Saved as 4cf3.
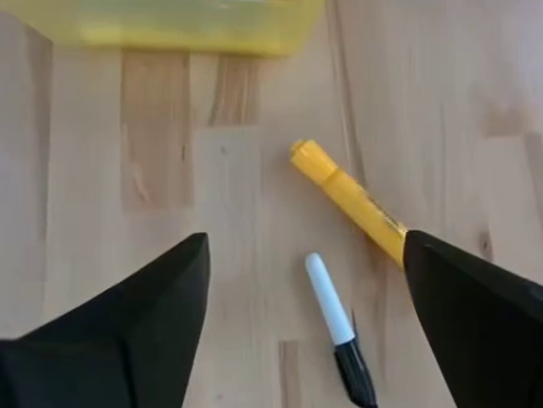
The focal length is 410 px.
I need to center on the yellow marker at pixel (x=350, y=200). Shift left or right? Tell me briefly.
Right!
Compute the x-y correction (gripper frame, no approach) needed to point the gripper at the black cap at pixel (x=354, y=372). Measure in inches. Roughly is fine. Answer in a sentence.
The move is 1 inch right and 4 inches down.
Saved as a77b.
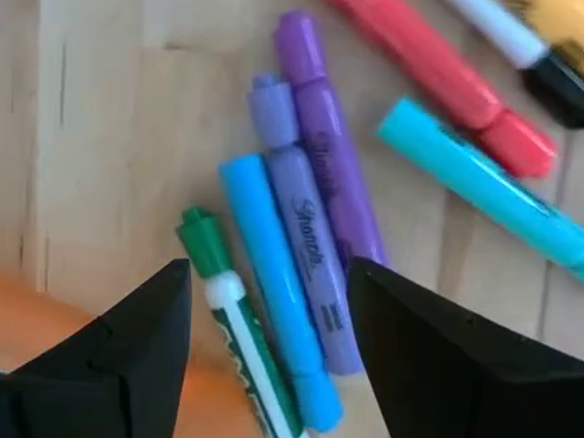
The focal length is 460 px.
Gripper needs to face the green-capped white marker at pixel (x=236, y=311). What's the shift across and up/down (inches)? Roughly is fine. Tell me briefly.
Just 0 inches left and 2 inches down.
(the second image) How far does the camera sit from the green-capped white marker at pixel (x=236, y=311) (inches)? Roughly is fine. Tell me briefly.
Roughly 7 inches.
